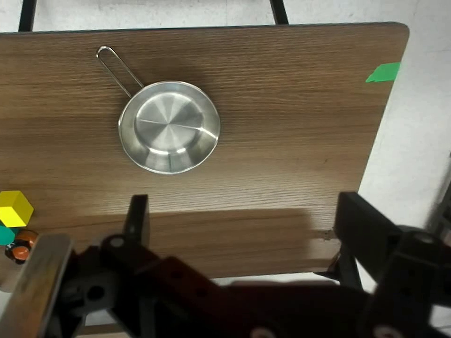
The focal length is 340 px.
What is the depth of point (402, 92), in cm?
117.0
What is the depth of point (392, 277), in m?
0.090
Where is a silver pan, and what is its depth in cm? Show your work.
Location: (168, 125)
Opposite edges: (129, 157), (164, 81)
Apparent size = sqrt((164 - 129)^2 + (157 - 81)^2) = 84 px
Physical size: about 11.6 cm
Distance = focal length * physical size / apparent size = 340 * 11.6 / 84 = 47.0 cm
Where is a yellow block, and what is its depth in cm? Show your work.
Location: (11, 207)
Opposite edges: (0, 193), (26, 225)
Apparent size = sqrt((26 - 0)^2 + (225 - 193)^2) = 41 px
Physical size: about 6.1 cm
Distance = focal length * physical size / apparent size = 340 * 6.1 / 41 = 50.6 cm
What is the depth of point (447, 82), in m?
1.167
